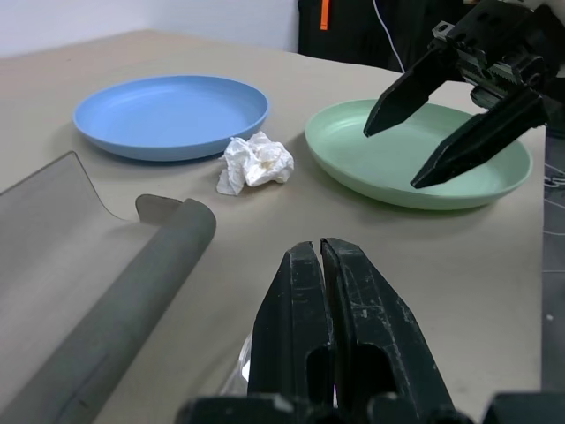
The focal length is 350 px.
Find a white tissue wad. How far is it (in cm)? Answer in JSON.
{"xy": [258, 161], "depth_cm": 26.0}
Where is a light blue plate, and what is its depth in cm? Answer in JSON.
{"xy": [177, 117], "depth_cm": 35.4}
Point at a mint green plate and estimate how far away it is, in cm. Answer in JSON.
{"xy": [369, 170], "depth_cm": 29.4}
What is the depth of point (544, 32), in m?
0.172
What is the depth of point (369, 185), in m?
0.249
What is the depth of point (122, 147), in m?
0.276
